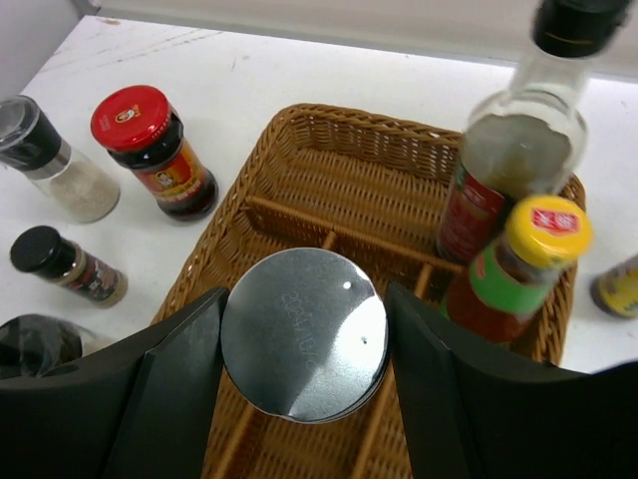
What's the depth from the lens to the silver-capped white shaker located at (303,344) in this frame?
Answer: 12.3 centimetres.
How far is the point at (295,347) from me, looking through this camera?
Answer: 12.3 centimetres.
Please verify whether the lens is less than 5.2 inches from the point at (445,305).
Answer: No.
